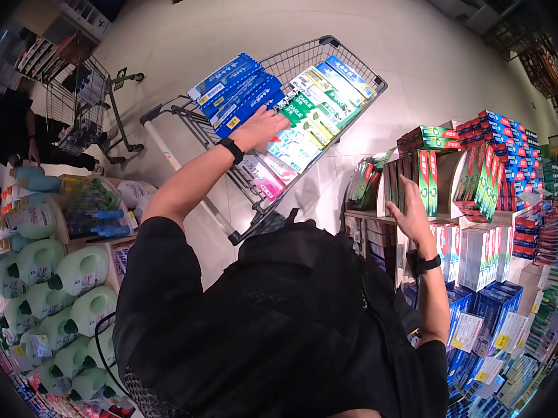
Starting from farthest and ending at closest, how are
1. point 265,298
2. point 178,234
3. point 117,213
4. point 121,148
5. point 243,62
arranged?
1. point 121,148
2. point 117,213
3. point 243,62
4. point 178,234
5. point 265,298

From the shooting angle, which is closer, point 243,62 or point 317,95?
point 243,62

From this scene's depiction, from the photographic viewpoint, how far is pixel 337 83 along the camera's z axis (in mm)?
702

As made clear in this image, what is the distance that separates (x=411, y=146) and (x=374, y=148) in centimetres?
91.1

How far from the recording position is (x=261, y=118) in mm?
502

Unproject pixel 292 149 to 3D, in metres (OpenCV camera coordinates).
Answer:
(0.037, -0.166, 0.577)

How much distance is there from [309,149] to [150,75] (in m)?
1.936

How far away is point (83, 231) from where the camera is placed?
2.314 ft

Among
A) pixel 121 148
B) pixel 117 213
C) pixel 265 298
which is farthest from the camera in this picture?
pixel 121 148

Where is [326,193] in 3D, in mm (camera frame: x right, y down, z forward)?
(342, -115, 1525)

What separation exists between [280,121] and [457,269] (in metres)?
0.815

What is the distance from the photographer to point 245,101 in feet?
1.782

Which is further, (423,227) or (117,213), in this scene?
(117,213)

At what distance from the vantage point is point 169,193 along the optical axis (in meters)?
0.321

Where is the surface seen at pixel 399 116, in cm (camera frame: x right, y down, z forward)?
(108.7, -82.2, 157.2)

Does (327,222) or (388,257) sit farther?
(327,222)

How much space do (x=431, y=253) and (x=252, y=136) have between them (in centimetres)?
48.7

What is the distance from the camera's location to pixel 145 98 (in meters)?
1.485

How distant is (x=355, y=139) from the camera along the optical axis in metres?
1.574

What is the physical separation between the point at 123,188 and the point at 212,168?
1186mm

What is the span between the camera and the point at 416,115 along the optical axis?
1543 mm

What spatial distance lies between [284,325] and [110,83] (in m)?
1.925

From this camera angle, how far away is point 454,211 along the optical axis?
1.879 feet
